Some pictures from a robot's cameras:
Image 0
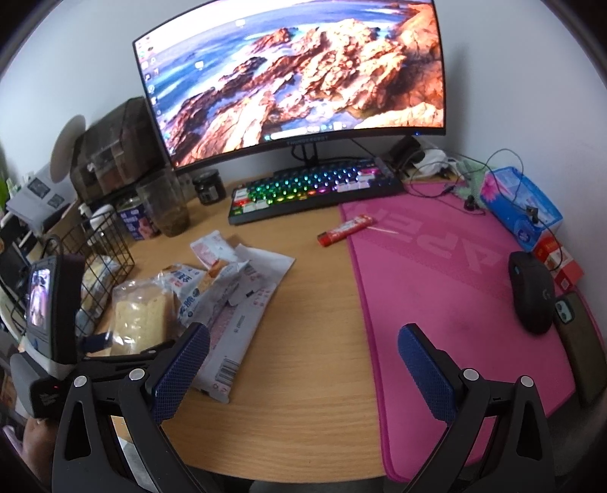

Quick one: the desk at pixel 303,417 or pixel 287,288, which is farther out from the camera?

pixel 287,288

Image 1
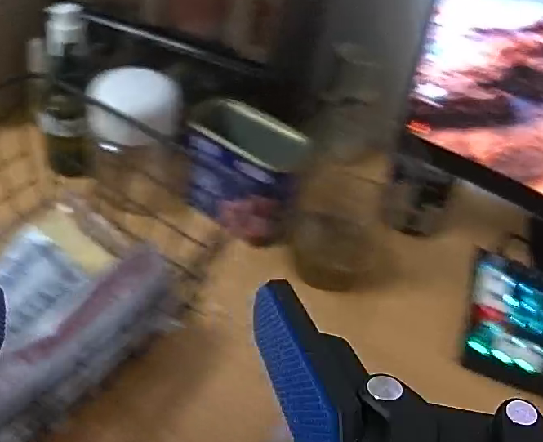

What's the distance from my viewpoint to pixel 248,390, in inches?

12.9 inches

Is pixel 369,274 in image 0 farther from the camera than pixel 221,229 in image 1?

no

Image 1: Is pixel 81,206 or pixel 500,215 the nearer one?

pixel 81,206

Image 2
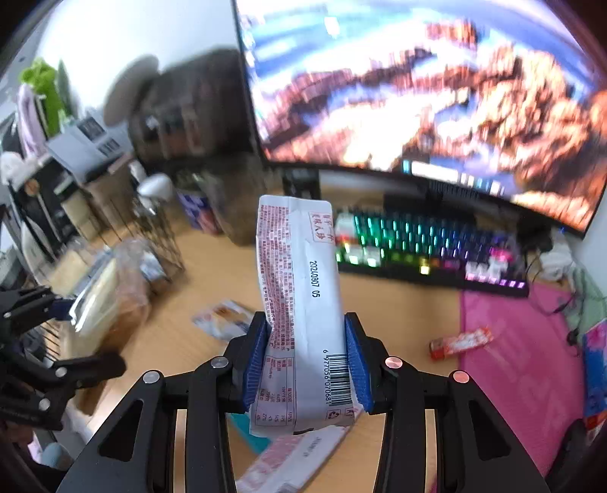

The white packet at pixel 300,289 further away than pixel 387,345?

no

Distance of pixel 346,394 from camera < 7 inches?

yes

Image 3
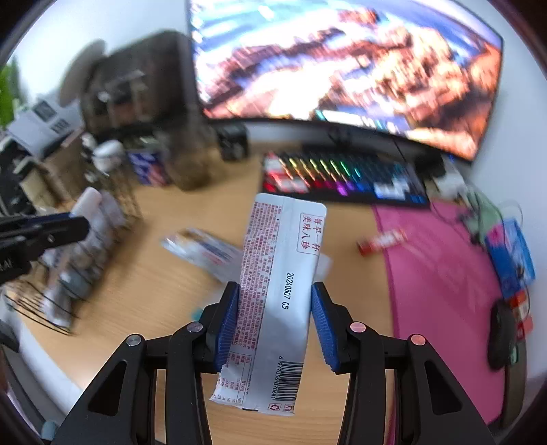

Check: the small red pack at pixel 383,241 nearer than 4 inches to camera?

no

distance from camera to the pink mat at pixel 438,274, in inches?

9.1 inches

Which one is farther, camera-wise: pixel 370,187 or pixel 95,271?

pixel 370,187

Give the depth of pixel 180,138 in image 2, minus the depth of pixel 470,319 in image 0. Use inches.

6.7 inches

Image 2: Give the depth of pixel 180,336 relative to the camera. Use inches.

9.7 inches

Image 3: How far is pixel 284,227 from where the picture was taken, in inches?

5.4 inches

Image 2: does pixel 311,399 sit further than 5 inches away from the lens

no

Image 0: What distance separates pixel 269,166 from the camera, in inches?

22.2 inches

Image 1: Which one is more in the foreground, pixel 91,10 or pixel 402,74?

pixel 91,10

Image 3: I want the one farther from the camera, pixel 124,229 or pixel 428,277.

pixel 124,229

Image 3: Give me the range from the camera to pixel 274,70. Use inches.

9.8 inches

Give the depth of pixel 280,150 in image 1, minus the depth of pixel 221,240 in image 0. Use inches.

2.7 inches

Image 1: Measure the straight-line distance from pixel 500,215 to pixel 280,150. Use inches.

11.2 inches

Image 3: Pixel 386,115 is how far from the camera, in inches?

10.6 inches

